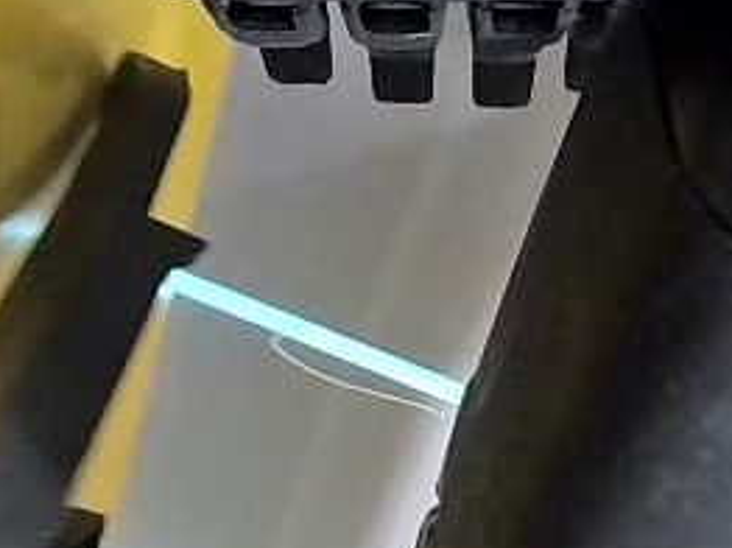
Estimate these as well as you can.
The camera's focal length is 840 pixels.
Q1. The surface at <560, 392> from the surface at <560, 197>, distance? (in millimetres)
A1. approximately 17 millimetres

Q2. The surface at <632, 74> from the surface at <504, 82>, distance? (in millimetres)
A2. approximately 119 millimetres

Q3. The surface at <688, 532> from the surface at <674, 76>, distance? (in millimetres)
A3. approximately 37 millimetres

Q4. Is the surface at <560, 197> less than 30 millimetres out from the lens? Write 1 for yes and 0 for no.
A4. 0

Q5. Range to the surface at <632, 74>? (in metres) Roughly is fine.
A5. approximately 0.06 metres

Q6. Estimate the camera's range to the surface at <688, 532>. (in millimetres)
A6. approximately 70 millimetres

